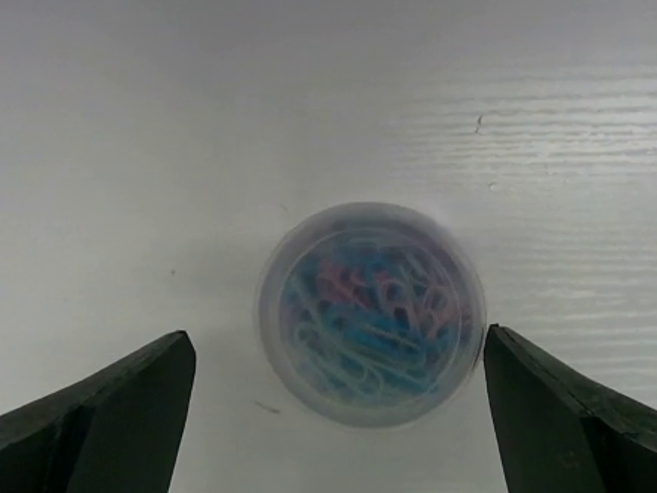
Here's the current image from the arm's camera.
Q1. Looking at this photo, what's the depth of the spot at pixel (3, 169)?
A) 0.11 m
B) 0.22 m
C) 0.44 m
A1. B)

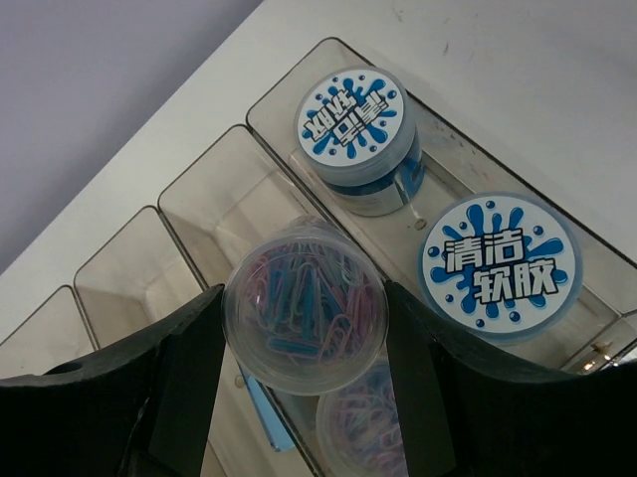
Q2. Looking at this photo, what's the depth of the spot at pixel (70, 303)?
A) 0.60 m
B) 0.06 m
C) 0.12 m
D) 0.27 m
A2. D)

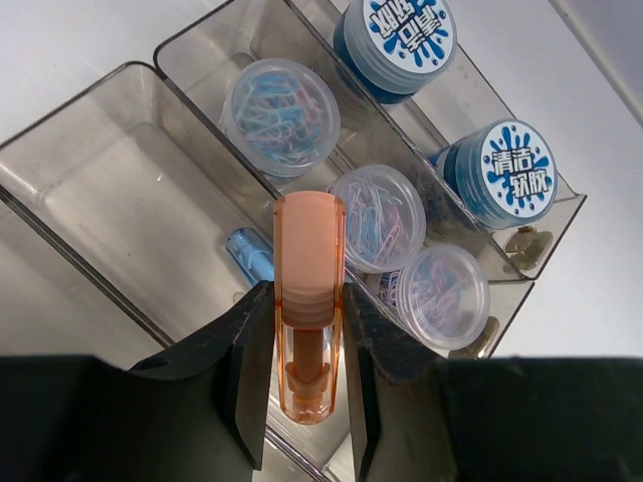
Q3. Looking at this photo, what's the depth of the spot at pixel (542, 91)?
A) 0.22 m
B) 0.56 m
C) 0.35 m
A3. C)

